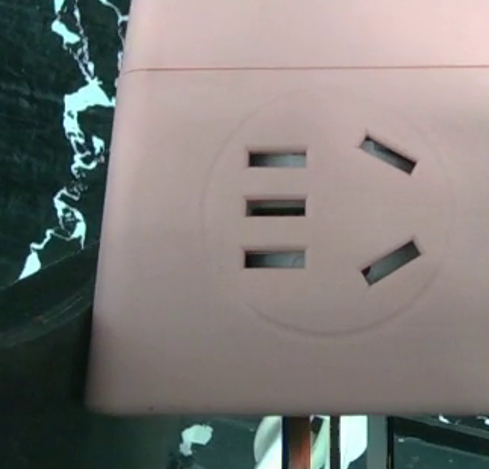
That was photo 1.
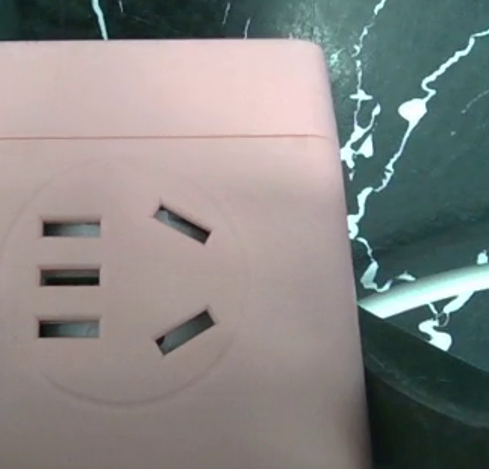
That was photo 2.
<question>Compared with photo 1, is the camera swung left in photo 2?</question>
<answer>No.</answer>
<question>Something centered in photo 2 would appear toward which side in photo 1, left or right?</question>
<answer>Right.</answer>
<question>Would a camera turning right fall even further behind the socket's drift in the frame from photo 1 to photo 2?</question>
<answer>Yes.</answer>
